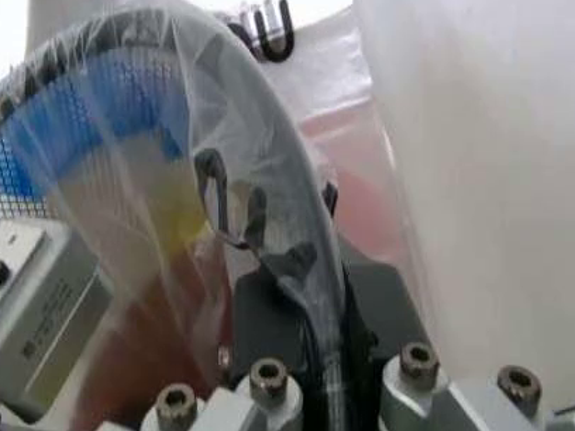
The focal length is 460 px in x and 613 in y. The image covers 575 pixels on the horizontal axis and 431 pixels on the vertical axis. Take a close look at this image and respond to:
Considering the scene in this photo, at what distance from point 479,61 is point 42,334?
13.43 inches

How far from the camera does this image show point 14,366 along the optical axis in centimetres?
12.0

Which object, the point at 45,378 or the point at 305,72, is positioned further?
the point at 305,72

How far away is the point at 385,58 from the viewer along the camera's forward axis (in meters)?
0.37

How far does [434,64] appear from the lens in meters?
0.37

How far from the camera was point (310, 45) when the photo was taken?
1.040 feet

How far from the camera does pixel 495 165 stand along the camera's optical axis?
15.39 inches

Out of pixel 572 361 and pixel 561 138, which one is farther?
pixel 572 361

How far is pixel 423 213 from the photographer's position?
16.02 inches

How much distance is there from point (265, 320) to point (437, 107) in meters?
0.31

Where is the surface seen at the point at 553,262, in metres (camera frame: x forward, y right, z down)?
(0.417, 0.233, 0.032)

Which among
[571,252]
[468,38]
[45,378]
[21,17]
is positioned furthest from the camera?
[571,252]

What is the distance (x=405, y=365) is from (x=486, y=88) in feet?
1.05

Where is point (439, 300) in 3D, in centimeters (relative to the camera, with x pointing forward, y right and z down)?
(43.5, 14.0, 6.0)

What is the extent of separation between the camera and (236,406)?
0.08 meters

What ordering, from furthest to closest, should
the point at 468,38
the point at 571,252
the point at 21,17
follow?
1. the point at 571,252
2. the point at 468,38
3. the point at 21,17

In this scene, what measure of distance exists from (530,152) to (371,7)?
0.16 m

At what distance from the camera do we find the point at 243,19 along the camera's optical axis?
1.047 feet

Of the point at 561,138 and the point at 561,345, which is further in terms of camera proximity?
the point at 561,345

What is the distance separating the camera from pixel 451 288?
1.410 feet

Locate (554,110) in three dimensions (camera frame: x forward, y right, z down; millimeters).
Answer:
(376, 208, -61)

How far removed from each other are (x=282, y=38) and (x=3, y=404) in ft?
0.81

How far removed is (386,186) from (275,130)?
236mm
